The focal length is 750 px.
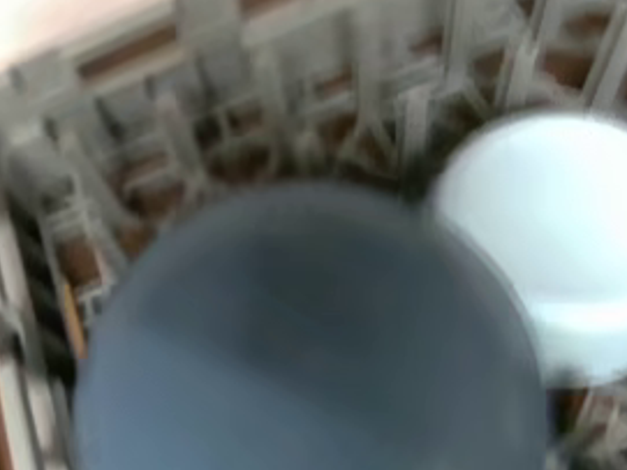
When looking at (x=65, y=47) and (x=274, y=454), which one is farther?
(x=65, y=47)

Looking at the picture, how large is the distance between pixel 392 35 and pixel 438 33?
0.032 meters

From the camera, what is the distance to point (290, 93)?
462 millimetres

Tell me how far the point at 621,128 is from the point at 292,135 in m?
0.177

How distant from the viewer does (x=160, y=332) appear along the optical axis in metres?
0.298

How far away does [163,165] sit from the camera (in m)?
0.450

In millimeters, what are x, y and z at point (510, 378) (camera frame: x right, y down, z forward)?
(66, 50, 277)

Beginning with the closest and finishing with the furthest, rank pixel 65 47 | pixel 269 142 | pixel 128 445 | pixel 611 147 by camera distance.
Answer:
pixel 128 445
pixel 611 147
pixel 65 47
pixel 269 142

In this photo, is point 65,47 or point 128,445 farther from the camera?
point 65,47

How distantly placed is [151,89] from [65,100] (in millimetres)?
50

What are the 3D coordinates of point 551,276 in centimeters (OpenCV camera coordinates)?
(8.8, 1.6, 30.8)

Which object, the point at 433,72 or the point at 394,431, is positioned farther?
the point at 433,72

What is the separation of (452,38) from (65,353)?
264mm

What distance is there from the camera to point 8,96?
387 mm

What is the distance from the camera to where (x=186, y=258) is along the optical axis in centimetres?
30.7

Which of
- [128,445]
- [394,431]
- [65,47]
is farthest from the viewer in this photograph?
[65,47]

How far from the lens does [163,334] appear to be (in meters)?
0.298

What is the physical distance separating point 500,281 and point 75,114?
0.254 metres

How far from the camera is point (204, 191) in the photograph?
1.404 feet

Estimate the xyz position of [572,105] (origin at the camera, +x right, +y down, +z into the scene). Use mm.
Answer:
(134, -69, 433)

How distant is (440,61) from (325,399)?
0.823 ft

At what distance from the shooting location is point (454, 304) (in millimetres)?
279

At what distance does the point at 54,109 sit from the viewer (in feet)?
1.341
